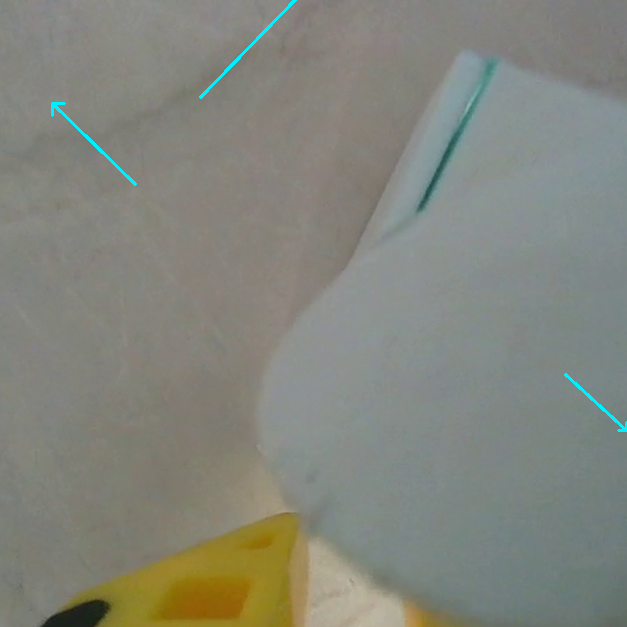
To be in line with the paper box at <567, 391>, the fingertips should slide 2.2 in right.
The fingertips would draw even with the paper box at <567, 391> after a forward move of 2.1 in.
